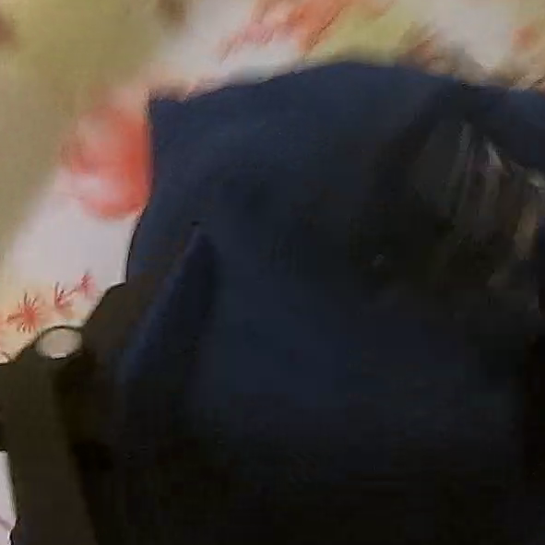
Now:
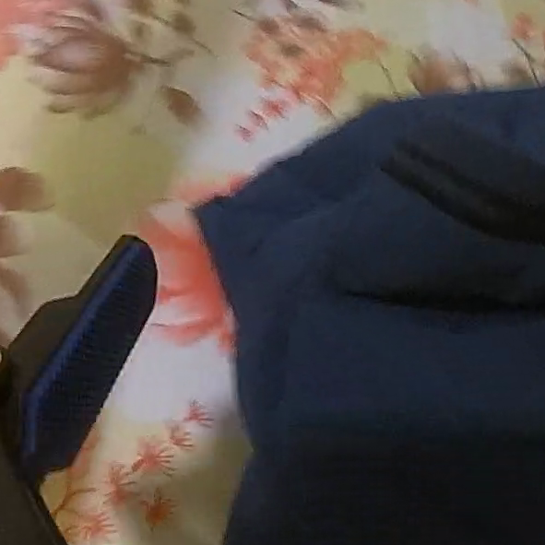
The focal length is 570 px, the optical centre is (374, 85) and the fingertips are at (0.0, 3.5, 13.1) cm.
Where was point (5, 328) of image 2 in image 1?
out of view
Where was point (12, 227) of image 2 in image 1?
out of view
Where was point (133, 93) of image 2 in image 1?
out of view
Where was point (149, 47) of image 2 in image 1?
out of view
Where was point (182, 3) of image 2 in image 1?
out of view
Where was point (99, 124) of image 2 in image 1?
out of view
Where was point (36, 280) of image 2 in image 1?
out of view
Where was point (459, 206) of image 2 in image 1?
[392, 157]
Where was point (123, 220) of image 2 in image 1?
[79, 87]
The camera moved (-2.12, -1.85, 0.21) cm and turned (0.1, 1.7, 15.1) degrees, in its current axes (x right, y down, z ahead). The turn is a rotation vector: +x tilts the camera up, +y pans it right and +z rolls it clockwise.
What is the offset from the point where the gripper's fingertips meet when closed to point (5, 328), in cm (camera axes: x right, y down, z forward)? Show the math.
Match in image 1: out of view, so can't triangulate
Depth by eye: about 13.8 cm
Right of the camera: about -11.5 cm
Down from the camera: about 7.6 cm
Offset = (right, down, depth) - fingertips = (-11.5, 7.6, 13.8) - (0.0, 3.5, 13.1) = (-11.5, 4.1, 0.7) cm
Would the fingertips close on that exact spot? no
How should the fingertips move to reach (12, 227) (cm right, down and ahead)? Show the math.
Match in image 1: out of view, so can't triangulate
Depth by eye: about 15.8 cm
Right of the camera: about -12.1 cm
Down from the camera: about 4.7 cm
Offset = (right, down, depth) - fingertips = (-12.1, 4.7, 15.8) - (0.0, 3.5, 13.1) = (-12.1, 1.2, 2.7) cm
Would the fingertips close on that exact spot? no
